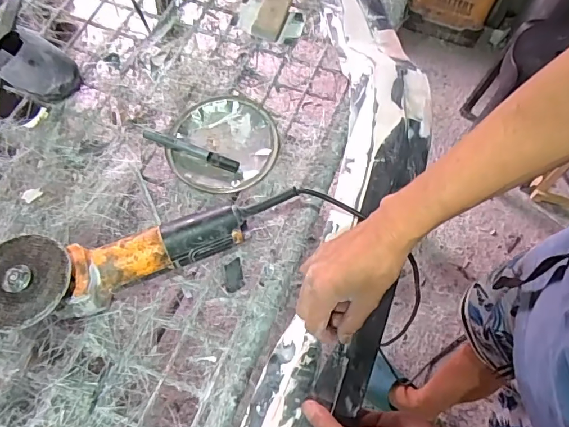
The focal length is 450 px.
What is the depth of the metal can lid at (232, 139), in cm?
62.5
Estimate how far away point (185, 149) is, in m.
0.61
